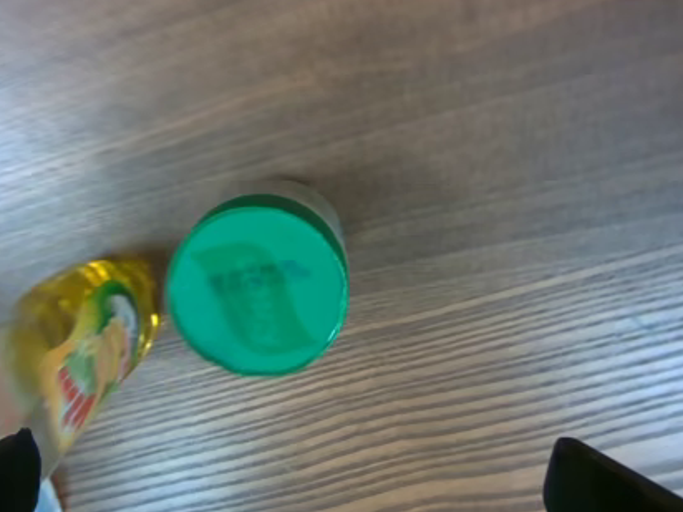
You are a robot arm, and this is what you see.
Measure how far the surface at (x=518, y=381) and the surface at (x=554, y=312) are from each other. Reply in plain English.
The surface at (x=518, y=381) and the surface at (x=554, y=312) sit about 42 mm from each other.

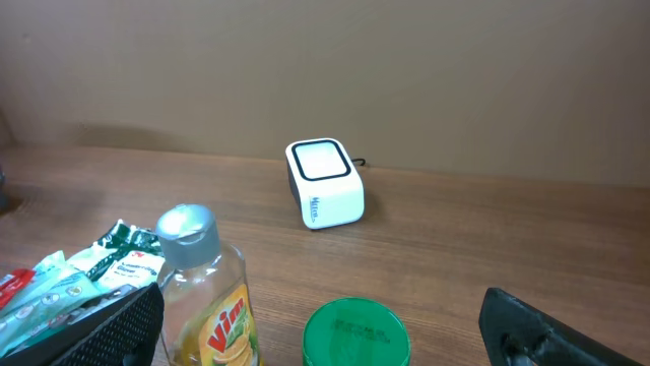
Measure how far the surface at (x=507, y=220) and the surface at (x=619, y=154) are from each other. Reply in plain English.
The surface at (x=507, y=220) and the surface at (x=619, y=154) sit about 243 mm from each other.

